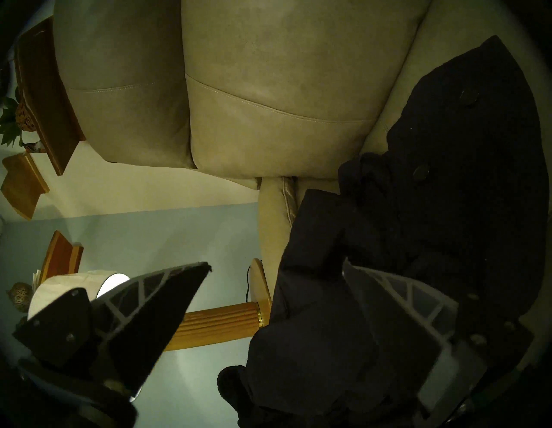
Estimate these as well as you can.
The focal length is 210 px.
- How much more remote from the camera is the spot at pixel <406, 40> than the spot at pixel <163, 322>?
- The spot at pixel <406, 40> sits 17.0 cm further back.
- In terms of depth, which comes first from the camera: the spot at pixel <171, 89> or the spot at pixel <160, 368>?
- It looks like the spot at pixel <171, 89> is nearer.
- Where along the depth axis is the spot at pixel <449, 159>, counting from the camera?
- The depth is 18.8 cm.
